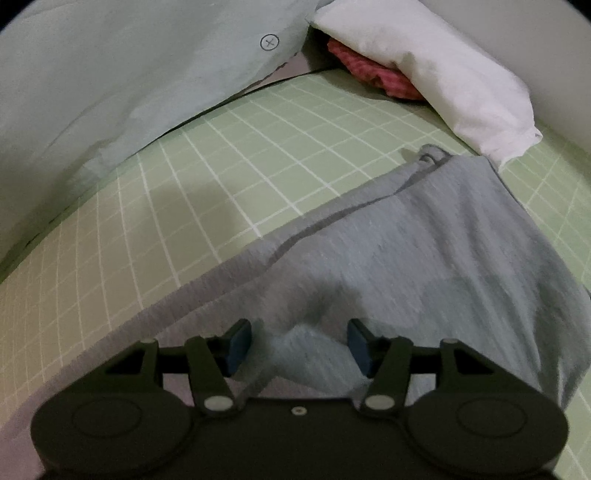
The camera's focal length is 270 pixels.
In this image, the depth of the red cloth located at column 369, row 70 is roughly 0.303 meters.
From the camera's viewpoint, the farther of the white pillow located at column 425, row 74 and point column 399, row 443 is the white pillow located at column 425, row 74.
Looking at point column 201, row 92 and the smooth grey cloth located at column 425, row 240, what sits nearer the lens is the smooth grey cloth located at column 425, row 240.
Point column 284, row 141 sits 0.288 meters from the camera.
